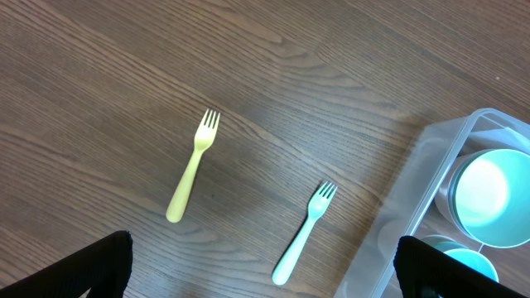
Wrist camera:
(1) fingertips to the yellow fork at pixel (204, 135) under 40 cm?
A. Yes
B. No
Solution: A. Yes
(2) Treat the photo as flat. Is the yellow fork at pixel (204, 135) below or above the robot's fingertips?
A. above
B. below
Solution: A. above
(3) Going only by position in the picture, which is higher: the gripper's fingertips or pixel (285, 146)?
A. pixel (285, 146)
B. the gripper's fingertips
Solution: A. pixel (285, 146)
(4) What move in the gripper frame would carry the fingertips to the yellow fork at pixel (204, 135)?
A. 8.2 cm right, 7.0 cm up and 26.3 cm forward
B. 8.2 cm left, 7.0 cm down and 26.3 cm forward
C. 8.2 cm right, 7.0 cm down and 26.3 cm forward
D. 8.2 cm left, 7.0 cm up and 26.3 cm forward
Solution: B. 8.2 cm left, 7.0 cm down and 26.3 cm forward
